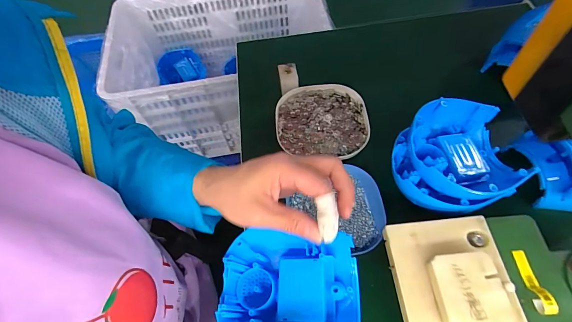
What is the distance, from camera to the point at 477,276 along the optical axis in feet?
0.964

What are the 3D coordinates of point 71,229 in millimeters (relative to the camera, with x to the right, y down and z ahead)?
(-152, 49, 219)

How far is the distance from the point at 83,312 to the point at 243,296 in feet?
0.534

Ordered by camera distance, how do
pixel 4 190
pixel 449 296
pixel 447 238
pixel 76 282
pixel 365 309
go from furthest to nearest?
pixel 365 309
pixel 447 238
pixel 449 296
pixel 76 282
pixel 4 190

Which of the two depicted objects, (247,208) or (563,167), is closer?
(247,208)

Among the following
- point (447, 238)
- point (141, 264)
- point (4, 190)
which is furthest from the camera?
point (447, 238)

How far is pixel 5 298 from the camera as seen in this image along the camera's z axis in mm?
182

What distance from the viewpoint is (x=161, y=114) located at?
0.729 m

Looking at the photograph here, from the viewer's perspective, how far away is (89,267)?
221mm

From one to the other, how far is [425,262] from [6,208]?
0.353 m

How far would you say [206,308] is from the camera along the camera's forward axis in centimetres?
46.8

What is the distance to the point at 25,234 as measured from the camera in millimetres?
192

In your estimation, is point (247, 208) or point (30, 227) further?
point (247, 208)

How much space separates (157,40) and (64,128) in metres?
0.772

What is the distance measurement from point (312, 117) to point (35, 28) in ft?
1.152

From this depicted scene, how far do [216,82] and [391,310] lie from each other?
53.0 centimetres

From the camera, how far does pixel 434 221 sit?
0.345m

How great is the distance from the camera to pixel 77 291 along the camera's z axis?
0.696ft

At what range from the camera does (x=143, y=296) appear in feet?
0.842

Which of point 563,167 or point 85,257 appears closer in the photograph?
point 85,257

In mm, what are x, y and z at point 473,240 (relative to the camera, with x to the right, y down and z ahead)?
(203, 86, 334)

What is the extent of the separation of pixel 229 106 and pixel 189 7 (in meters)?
0.346

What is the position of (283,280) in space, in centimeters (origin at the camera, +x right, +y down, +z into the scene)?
(-0.3, 12.8, 33.1)
